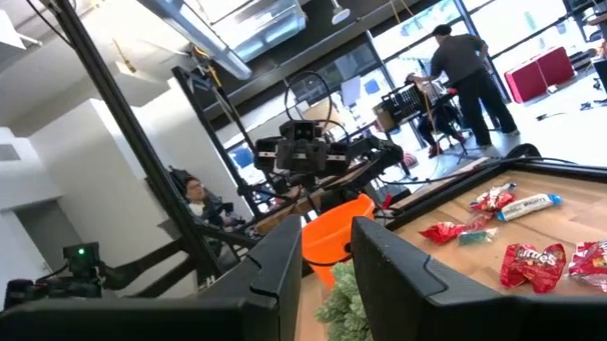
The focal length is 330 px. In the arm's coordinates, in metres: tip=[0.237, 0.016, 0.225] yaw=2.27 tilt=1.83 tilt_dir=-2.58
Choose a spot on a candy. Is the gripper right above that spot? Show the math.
Candy: pixel (531, 266)
Spot straight below the gripper: below the picture
Offset right in the picture ≈ 0.177 m
Offset up in the picture ≈ 0.260 m
Picture right, in the arm's axes = (cos(yaw), sin(yaw)) = (cos(2.27), sin(2.27)) = (-0.644, 0.765)
Picture up, in the arm's axes = (-sin(yaw), cos(yaw)) = (-0.765, -0.644)
Move = offset right · picture right + offset up · picture up = 0.177 · (-0.644, 0.765) + 0.260 · (-0.765, -0.644) = (-0.313, -0.032) m
New position = tip + move = (0.237, 0.016) + (-0.313, -0.032) = (-0.076, -0.016) m
Distance to move = √((-0.313)² + (-0.032)²) = 0.315 m
Lined up (within 0.02 m)? 0.315 ≥ 0.02, so no
